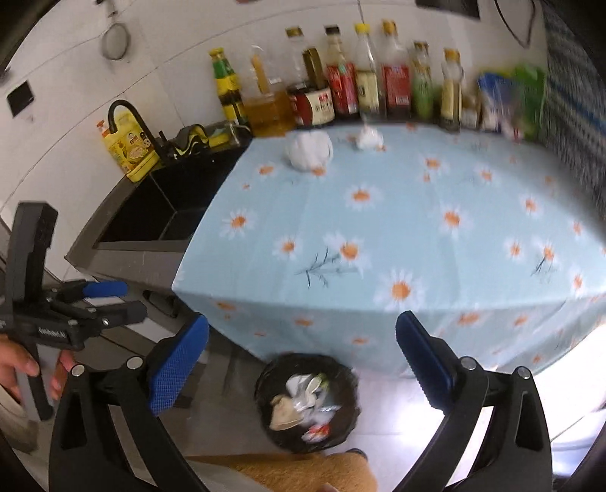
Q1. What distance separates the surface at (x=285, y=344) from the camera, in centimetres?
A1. roughly 44.3 cm

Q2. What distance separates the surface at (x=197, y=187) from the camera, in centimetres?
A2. roughly 65.2 cm

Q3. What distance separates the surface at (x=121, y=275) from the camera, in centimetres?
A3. roughly 34.5 cm

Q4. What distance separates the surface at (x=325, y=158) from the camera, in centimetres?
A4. roughly 36.4 cm

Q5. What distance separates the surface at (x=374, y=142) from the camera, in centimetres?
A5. roughly 37.2 cm

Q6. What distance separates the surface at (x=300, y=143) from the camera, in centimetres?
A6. roughly 35.6 cm

